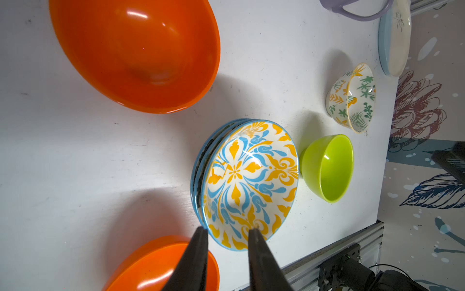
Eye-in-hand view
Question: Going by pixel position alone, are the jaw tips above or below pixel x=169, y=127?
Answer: below

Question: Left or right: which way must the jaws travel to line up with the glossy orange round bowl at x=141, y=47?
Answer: left

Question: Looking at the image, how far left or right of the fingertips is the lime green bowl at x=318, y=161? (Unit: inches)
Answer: right: 5.5 inches

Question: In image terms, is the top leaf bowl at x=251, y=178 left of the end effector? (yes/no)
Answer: no

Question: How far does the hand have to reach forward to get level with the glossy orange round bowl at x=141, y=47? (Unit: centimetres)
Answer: 11.5 centimetres

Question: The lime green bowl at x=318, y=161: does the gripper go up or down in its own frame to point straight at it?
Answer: down

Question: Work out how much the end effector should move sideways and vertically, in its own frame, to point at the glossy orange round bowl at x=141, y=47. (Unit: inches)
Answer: left: 3.3 inches, up: 3.7 inches

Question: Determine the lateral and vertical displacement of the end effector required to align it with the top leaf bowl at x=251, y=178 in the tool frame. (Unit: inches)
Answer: right: 1.1 inches, down: 1.8 inches

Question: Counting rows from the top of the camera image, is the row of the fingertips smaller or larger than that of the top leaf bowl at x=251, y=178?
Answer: larger

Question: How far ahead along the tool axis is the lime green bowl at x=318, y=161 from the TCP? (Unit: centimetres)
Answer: 15.3 centimetres

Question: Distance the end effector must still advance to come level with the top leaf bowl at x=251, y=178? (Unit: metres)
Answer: 0.105 metres

